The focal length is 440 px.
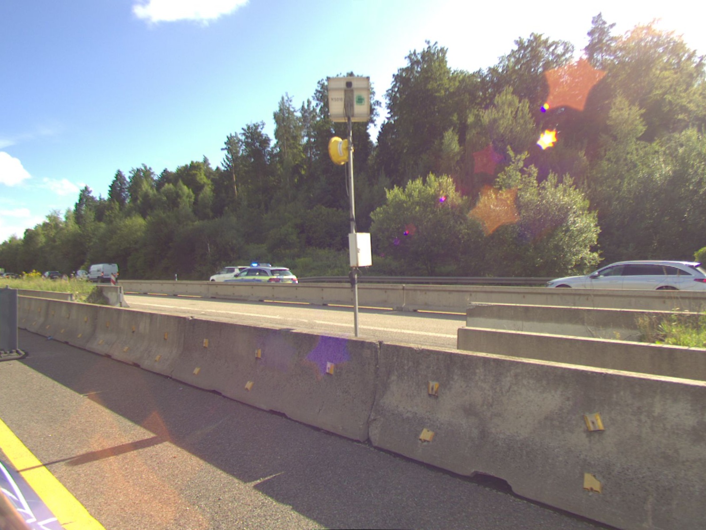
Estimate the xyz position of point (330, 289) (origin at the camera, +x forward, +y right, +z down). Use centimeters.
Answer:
(1594, -82, 88)

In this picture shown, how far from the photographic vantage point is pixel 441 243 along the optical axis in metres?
28.6

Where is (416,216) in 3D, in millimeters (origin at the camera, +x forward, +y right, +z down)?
(28434, 4110, -3043)

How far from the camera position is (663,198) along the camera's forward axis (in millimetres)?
33847

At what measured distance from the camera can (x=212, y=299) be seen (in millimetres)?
21564

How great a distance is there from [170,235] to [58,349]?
5782cm

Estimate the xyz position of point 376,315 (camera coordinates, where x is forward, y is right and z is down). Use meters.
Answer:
(12.75, 0.69, 1.42)

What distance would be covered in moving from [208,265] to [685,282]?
154ft

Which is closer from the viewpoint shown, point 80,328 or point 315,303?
point 80,328

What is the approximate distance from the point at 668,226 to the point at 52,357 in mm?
39321

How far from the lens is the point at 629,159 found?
3829 centimetres

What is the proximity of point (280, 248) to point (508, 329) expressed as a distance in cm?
4019

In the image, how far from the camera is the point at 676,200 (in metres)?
34.8

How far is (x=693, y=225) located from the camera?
3245cm

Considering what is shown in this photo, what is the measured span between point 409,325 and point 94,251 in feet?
252

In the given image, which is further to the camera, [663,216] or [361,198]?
[361,198]

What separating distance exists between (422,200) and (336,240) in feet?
75.4

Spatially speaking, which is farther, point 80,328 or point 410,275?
point 410,275

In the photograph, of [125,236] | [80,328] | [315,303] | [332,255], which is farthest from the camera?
[125,236]

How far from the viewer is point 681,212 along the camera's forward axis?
33305mm

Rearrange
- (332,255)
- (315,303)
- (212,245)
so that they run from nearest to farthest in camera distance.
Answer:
1. (315,303)
2. (332,255)
3. (212,245)

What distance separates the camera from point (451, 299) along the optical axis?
1256cm

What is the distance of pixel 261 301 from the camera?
18553mm
